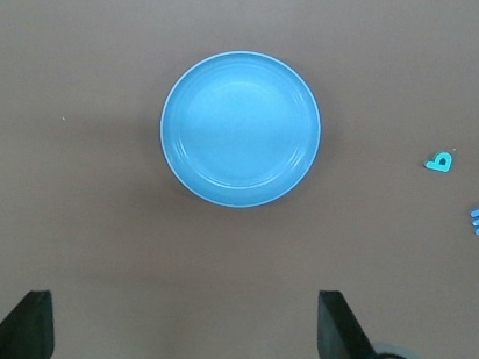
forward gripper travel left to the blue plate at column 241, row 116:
40.9 centimeters
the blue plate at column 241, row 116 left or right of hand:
right
